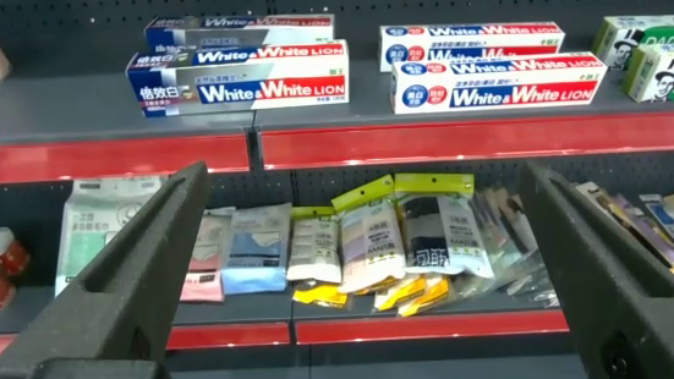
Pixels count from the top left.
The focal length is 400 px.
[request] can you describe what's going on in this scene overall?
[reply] a gripper with two dark jaws is facing a store-style display with two dark shelves edged in red. boxed toothpaste sits on the upper shelf, and soft plastic packs are lined up on the lower one.
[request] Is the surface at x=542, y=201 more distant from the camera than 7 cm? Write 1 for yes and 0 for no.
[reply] 1
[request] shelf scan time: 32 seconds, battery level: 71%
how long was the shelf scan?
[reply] 32 seconds
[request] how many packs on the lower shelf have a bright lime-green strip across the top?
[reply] there are three packs with a lime-green top strip.
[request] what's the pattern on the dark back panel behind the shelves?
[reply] rows of small holes
